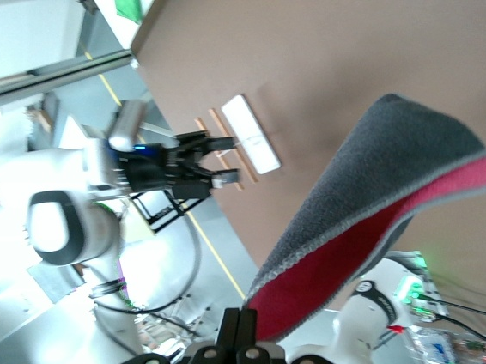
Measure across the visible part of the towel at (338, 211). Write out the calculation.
Actual size ≈ 13.0 cm
Opposite edges: (263, 264), (464, 126)
Size in pixels = √((464 − 263)² + (264 − 126)²) = 244 px
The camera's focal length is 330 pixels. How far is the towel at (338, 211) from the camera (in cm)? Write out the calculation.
Distance from the camera = focal length × actual size / size in pixels = 330 × 13.0 / 244 = 17.6 cm
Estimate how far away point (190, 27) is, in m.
0.965
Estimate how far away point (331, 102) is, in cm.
78.0
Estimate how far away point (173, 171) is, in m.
0.458
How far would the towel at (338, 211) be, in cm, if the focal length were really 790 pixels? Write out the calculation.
Distance from the camera = focal length × actual size / size in pixels = 790 × 13.0 / 244 = 42.1 cm
